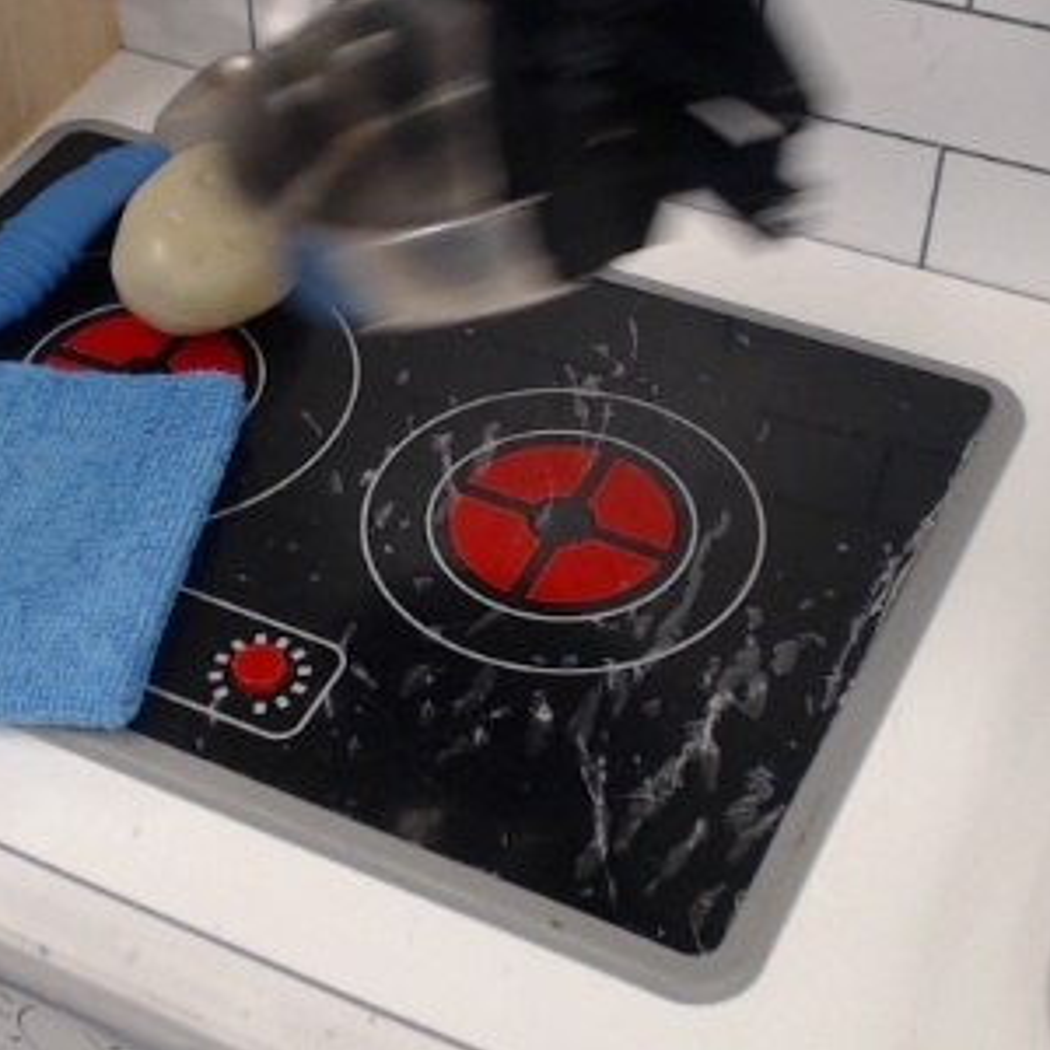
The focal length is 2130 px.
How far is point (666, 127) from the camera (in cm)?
36.5
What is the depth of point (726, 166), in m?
0.359
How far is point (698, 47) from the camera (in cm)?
35.0
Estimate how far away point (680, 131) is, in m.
0.364
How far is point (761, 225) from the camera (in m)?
0.359
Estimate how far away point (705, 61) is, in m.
0.348
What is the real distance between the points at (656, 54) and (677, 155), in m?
0.021
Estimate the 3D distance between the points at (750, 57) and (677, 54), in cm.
1.2
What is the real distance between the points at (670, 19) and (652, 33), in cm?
0.5
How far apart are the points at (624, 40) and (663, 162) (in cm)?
2.5
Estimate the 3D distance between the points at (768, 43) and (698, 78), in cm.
1.6
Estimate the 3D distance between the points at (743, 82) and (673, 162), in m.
0.024
